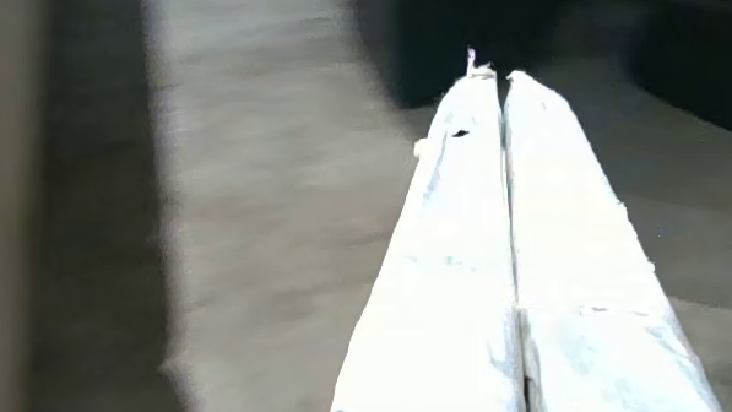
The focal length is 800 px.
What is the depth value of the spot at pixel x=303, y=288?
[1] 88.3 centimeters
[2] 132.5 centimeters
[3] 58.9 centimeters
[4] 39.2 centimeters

[1] 88.3 centimeters

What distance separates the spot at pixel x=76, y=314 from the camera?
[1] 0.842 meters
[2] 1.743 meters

[1] 0.842 meters

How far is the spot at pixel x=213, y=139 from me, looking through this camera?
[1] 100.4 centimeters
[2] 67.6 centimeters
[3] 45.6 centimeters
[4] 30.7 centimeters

[1] 100.4 centimeters

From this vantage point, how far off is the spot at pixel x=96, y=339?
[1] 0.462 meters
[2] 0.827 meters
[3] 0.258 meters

[2] 0.827 meters

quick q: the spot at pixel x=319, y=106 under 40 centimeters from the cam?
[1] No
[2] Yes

[1] No

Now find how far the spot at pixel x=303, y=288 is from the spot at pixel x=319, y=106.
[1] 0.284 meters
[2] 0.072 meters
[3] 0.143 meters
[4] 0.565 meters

[1] 0.284 meters

